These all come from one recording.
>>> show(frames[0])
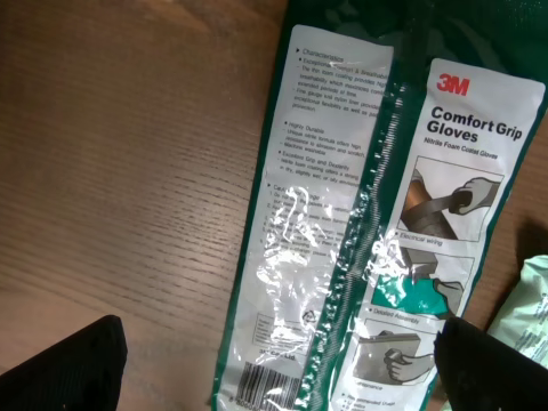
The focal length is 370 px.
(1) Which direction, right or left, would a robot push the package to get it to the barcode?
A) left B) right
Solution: A
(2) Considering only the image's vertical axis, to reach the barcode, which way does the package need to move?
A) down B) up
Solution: A
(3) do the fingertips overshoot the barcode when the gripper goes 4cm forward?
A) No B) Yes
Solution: A
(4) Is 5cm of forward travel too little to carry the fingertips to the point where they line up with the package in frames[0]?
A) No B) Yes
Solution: B
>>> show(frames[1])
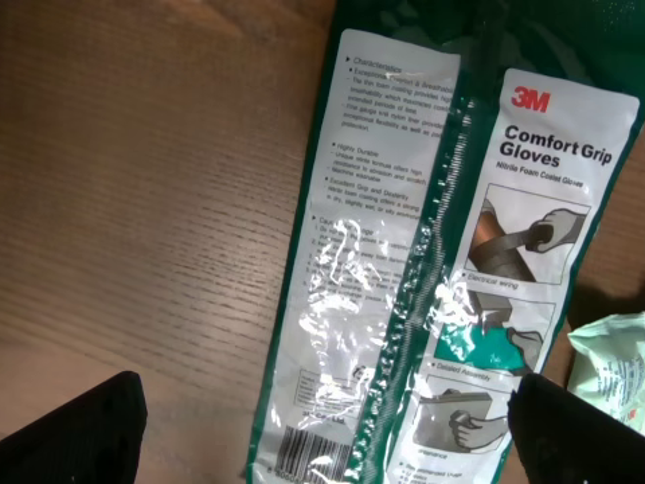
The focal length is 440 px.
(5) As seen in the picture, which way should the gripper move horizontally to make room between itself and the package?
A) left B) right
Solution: A
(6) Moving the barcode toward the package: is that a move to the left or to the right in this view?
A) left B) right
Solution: B
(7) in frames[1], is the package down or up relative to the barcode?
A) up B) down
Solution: A
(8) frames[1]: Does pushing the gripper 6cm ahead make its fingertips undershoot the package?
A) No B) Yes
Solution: B
